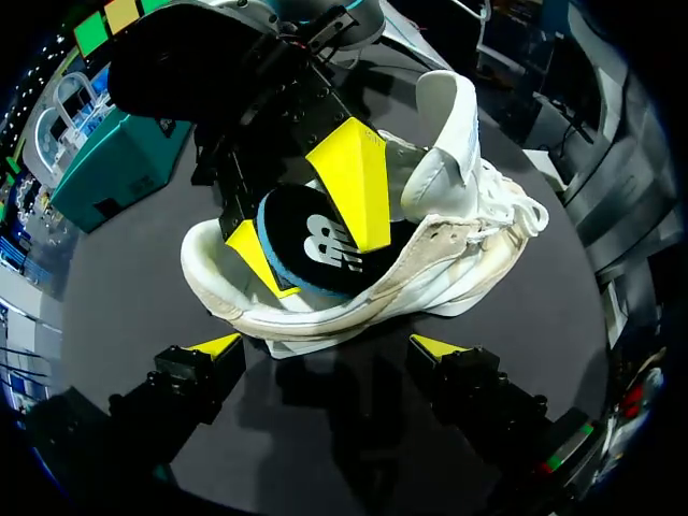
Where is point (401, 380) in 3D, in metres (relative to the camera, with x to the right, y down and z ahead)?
(0.052, 0.098, 0.158)

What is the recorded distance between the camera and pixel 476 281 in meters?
0.135

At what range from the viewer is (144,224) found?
0.827 feet

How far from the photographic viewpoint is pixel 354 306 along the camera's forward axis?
0.101m

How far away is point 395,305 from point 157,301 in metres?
0.253

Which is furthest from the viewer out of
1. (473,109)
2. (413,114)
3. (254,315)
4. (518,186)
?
(413,114)

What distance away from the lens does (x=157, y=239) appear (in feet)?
0.775

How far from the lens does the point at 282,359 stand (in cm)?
17.1

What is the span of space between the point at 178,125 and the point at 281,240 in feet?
1.433

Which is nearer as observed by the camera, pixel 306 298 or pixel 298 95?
pixel 298 95

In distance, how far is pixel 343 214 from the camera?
0.071m

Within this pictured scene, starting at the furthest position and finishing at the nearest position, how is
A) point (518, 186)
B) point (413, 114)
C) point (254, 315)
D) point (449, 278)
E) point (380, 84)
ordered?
1. point (380, 84)
2. point (413, 114)
3. point (518, 186)
4. point (449, 278)
5. point (254, 315)

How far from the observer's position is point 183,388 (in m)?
0.050

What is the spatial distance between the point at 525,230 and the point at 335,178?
0.145 metres

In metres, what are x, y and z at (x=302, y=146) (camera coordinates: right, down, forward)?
(-0.013, -0.042, 0.078)

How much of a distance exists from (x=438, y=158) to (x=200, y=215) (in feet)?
0.892

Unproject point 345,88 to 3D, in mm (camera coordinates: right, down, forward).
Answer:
(18, -331, 357)

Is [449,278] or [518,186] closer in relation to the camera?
[449,278]

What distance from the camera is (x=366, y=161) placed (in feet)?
0.227

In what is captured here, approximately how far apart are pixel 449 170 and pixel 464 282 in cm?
9.5

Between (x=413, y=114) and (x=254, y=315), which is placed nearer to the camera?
(x=254, y=315)

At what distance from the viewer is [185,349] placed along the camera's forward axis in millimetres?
66

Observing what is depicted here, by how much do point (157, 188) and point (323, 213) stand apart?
13.83 inches
